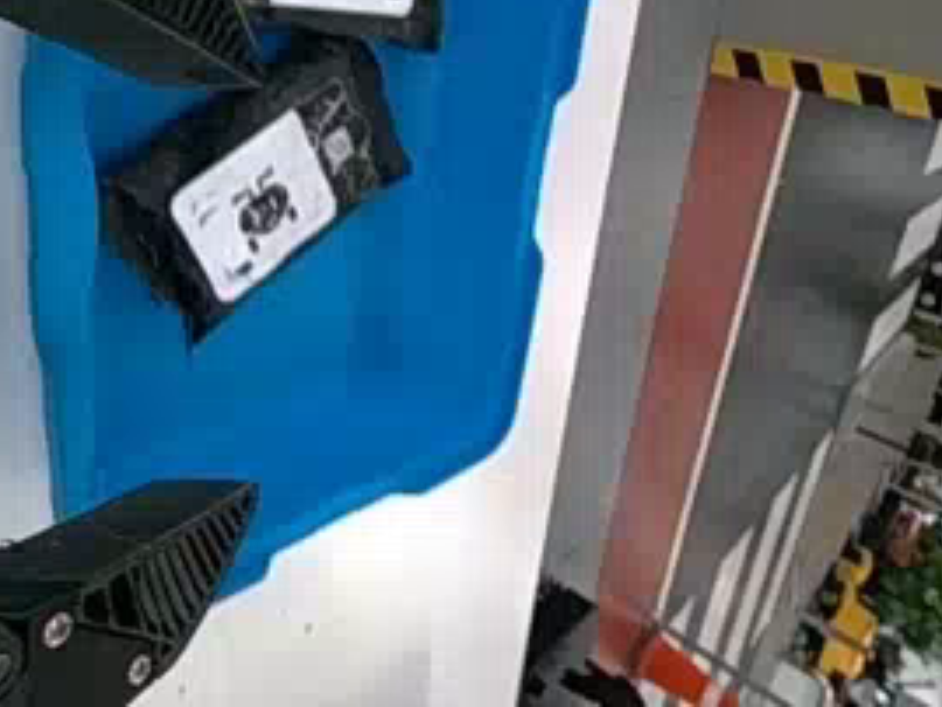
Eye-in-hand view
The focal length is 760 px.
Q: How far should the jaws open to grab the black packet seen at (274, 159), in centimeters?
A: 7 centimeters
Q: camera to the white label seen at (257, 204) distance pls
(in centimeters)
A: 30 centimeters
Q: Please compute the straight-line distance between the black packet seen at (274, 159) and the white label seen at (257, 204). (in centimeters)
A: 2 centimeters
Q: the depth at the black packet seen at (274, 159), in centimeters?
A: 30 centimeters
